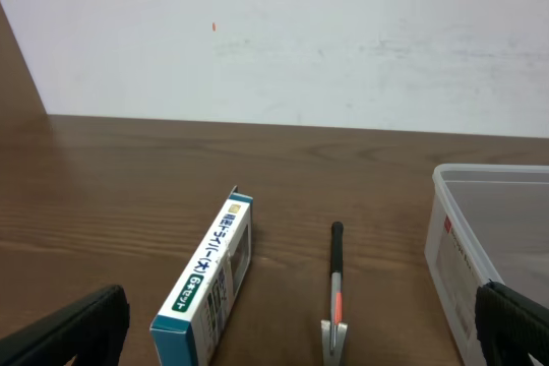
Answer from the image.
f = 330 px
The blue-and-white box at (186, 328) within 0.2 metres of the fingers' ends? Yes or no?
Yes
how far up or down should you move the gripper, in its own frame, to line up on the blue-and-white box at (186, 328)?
Down by 0.082 metres
